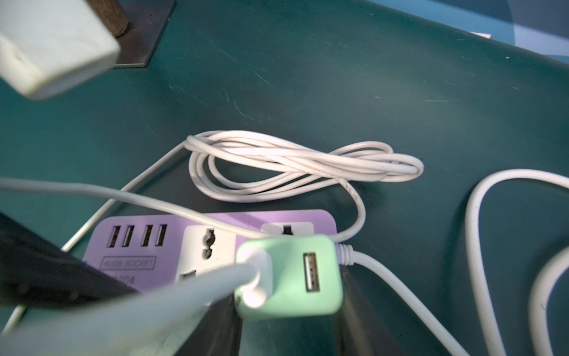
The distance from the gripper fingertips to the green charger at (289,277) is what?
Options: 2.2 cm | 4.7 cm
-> 2.2 cm
